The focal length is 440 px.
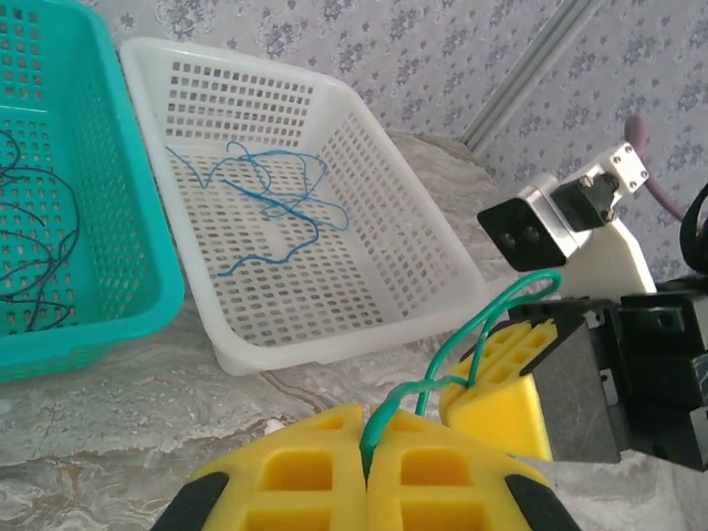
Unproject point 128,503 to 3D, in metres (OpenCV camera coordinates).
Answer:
(-0.144, 0.148, 0.268)

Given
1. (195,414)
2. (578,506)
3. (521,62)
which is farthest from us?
(521,62)

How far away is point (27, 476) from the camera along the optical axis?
25.4cm

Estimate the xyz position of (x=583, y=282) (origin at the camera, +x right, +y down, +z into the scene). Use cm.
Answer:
(11.2, 0.8, 21.6)

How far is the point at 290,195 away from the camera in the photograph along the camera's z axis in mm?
510

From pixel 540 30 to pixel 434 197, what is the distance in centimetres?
37.7

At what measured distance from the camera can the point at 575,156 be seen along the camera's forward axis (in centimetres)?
77.1

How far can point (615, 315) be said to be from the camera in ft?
0.62

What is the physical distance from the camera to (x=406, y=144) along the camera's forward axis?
2.461 feet

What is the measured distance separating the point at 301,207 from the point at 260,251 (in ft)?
0.31

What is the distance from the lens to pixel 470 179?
0.78 m

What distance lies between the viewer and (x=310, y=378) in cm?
38.2

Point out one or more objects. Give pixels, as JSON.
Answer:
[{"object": "dark cable", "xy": [50, 261]}, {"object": "green cable", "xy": [470, 337]}, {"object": "blue cable", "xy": [277, 205]}]

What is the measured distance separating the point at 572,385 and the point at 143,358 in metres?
0.29

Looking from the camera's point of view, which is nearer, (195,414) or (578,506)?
(195,414)

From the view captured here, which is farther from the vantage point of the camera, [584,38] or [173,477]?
[584,38]

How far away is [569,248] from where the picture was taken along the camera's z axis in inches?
7.82

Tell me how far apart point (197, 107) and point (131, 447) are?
33.9 cm
